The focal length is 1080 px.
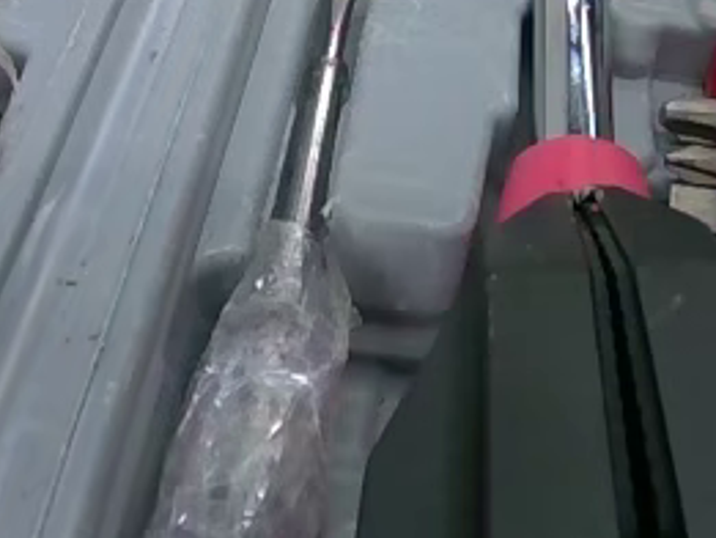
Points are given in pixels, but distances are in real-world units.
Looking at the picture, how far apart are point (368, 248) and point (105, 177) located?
28 millimetres

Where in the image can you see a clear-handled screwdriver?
[275, 330]

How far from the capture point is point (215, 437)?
0.105m

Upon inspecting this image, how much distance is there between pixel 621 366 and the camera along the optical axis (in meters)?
0.071

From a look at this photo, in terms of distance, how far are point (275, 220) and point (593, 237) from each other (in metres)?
0.043

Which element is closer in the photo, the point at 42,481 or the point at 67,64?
the point at 42,481

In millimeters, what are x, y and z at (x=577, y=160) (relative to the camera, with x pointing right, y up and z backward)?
(23, 11, -111)

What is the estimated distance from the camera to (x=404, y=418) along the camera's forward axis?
0.073 m

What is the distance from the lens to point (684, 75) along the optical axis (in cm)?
13.8

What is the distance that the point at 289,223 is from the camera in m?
0.119

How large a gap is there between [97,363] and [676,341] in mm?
57

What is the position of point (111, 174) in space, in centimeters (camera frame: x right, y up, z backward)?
(-2.6, 1.0, -11.6)

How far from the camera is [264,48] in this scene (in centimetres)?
13.3

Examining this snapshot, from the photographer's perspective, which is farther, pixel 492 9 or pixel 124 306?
pixel 492 9

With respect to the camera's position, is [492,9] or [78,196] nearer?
[78,196]

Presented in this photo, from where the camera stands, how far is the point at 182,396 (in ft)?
0.358

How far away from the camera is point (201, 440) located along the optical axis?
105mm

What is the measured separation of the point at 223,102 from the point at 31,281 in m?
0.030
